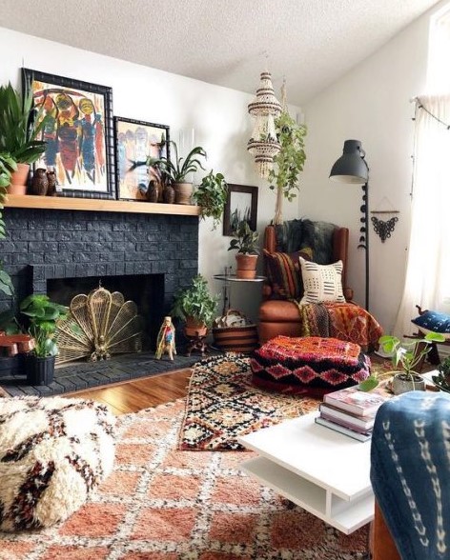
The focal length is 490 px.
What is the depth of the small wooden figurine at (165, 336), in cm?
376.6
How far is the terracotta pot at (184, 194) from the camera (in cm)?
388.3
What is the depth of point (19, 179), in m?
3.047
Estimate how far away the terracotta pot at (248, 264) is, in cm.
423.0
